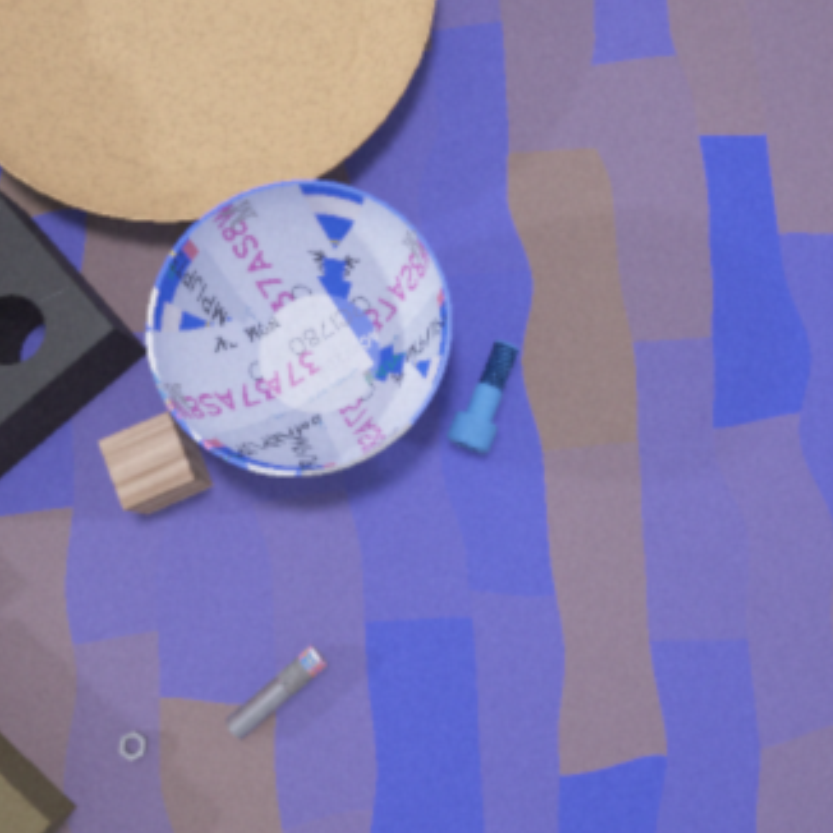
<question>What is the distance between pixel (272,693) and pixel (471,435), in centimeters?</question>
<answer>about 12.9 centimetres</answer>
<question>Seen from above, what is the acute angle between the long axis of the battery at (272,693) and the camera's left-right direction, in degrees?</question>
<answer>about 40°</answer>
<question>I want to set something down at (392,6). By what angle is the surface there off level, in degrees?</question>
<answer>about 27°</answer>
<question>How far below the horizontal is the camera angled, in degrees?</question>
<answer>about 81°</answer>
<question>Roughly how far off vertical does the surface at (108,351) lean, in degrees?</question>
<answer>about 1°</answer>
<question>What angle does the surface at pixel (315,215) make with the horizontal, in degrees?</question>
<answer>about 63°</answer>
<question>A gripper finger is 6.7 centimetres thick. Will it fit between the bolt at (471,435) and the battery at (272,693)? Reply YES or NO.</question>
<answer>YES</answer>
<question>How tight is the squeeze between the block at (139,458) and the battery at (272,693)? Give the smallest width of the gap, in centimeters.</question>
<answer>about 7.8 centimetres</answer>
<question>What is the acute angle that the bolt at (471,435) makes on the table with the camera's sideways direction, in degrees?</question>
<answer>about 68°</answer>
